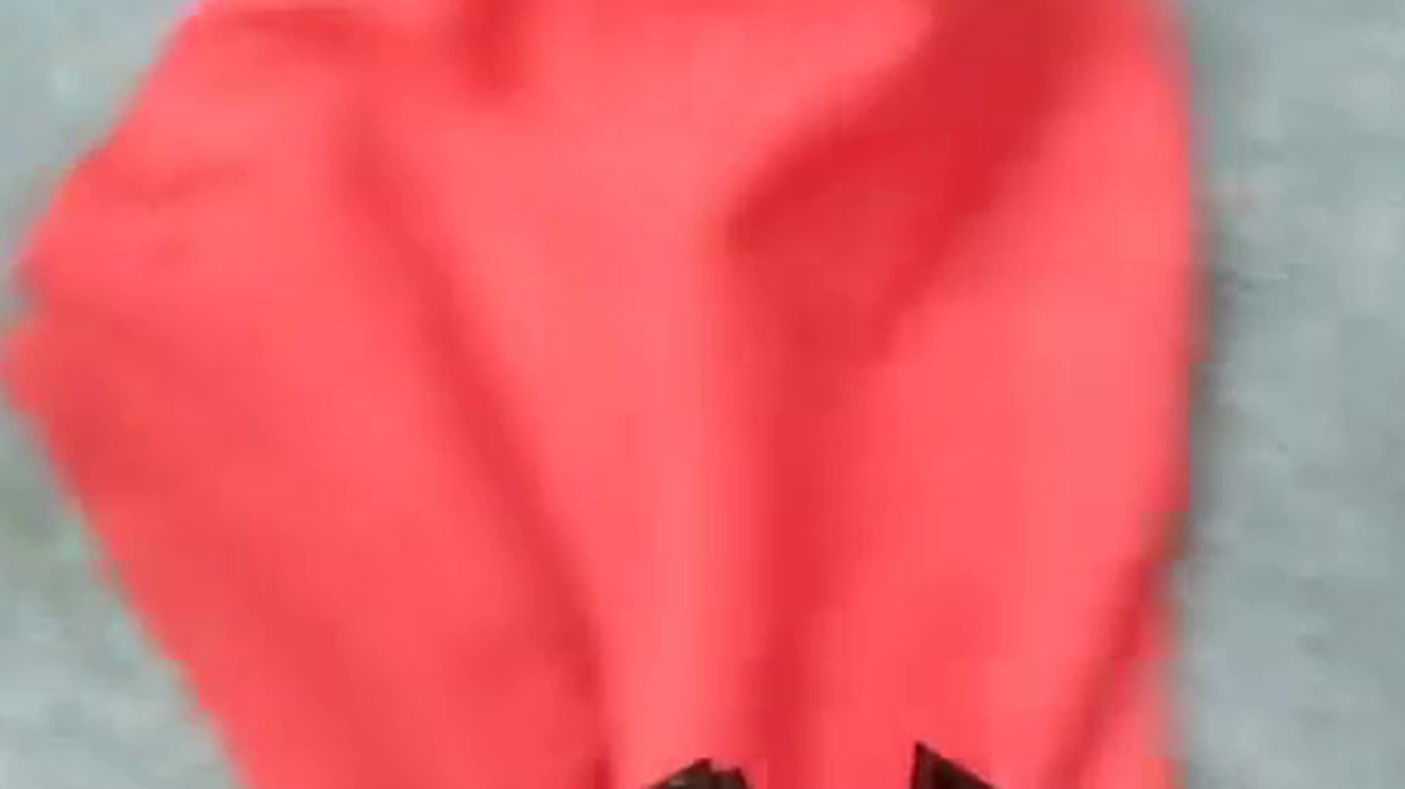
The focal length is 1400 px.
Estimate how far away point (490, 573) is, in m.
0.242
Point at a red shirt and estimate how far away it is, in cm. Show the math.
Position in the image: (657, 335)
Edge pixels: (140, 609), (1168, 609)
Size in pixels = 1168 − 140 = 1028 px
Actual size ≈ 17.9 cm
Distance from the camera = focal length × actual size ÷ size in pixels = 1400 × 17.9 ÷ 1028 = 24.4 cm
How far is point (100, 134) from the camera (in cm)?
24.0
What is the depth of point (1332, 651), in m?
0.225
